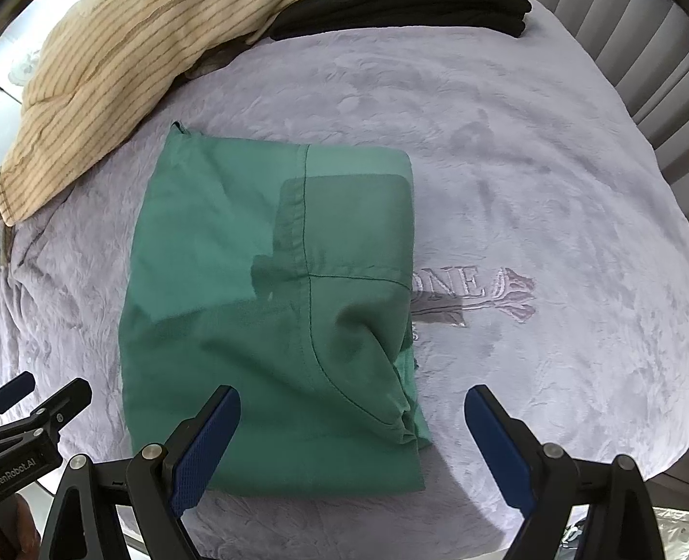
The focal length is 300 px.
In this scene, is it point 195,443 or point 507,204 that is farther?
point 507,204

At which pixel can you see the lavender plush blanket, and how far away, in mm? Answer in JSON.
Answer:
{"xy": [527, 171], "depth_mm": 249}

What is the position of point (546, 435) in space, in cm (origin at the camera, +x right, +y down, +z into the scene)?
(16.5, 12.3, 17.7)

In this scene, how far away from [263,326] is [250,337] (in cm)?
1.3

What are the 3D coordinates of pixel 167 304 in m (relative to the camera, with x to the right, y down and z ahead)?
(-0.150, 0.018, 0.221)

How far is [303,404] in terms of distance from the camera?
18.7 centimetres

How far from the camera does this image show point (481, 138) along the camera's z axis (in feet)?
0.861

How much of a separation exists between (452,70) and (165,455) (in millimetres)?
431

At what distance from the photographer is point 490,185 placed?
0.249 m

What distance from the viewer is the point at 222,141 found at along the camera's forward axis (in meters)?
0.273

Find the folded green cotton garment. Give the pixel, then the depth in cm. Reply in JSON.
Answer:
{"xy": [272, 293], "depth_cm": 21.4}

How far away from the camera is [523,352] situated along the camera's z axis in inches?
8.05

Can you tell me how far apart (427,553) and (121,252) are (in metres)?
0.482

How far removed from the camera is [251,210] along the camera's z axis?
0.792 feet

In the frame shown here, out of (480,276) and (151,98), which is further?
(151,98)

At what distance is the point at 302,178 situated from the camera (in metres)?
0.230

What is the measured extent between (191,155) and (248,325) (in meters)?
0.217

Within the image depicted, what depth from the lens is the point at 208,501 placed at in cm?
19.3

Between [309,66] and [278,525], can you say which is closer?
[278,525]
